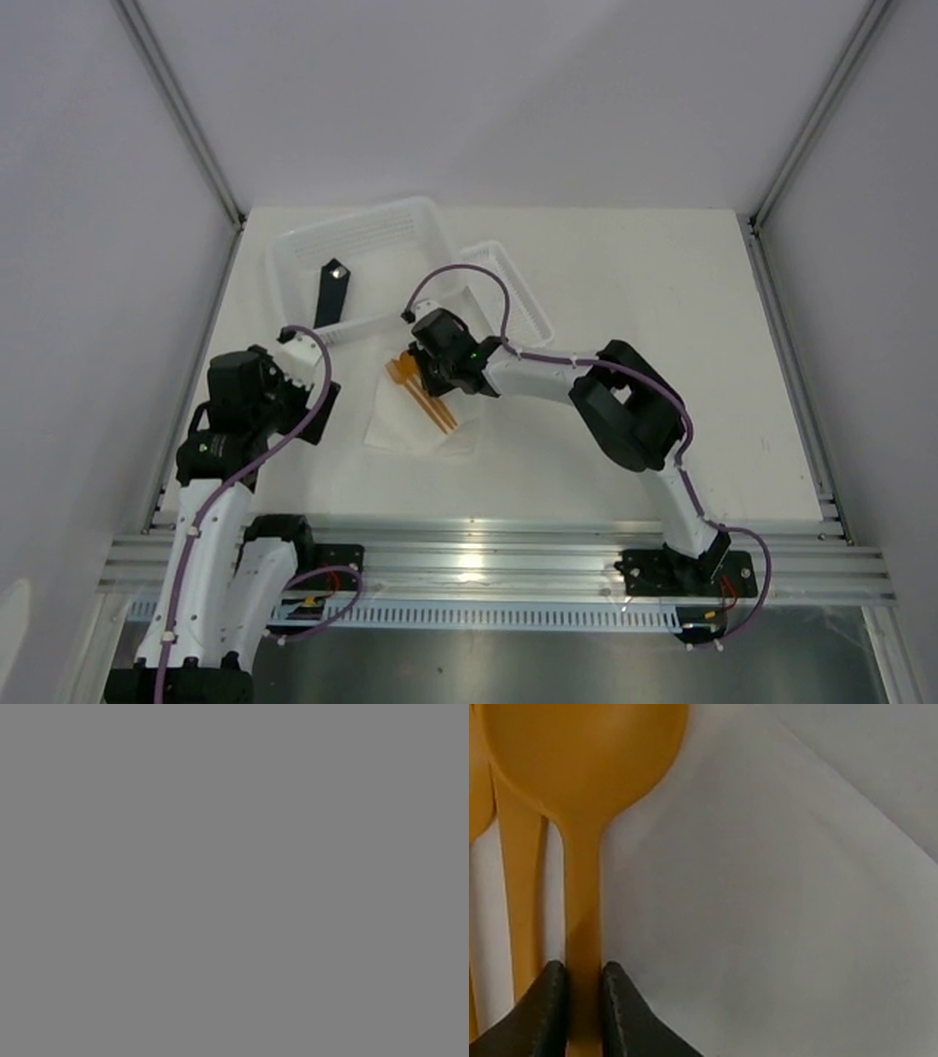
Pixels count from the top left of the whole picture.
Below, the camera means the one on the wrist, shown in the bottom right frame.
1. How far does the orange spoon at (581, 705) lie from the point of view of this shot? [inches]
5.2in
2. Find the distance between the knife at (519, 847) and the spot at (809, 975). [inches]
2.7in
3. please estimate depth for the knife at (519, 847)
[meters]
0.142m
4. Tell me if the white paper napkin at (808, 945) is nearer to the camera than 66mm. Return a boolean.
false
